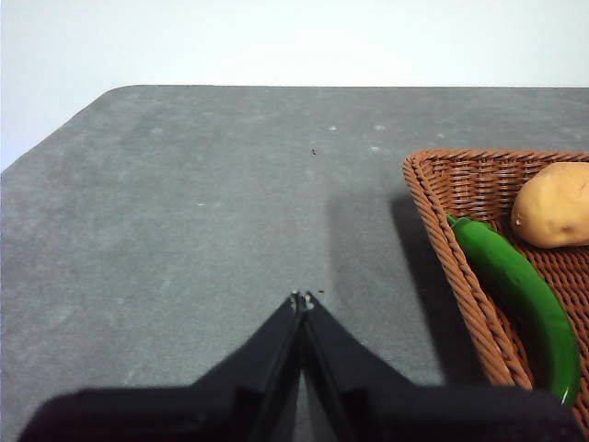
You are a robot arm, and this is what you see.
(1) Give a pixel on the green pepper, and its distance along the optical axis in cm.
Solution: x=516, y=294, 25.7 cm
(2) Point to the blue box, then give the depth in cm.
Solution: not found
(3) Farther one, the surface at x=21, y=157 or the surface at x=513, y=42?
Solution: surface at x=513, y=42
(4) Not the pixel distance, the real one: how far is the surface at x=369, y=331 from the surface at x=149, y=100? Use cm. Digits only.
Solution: 55.3
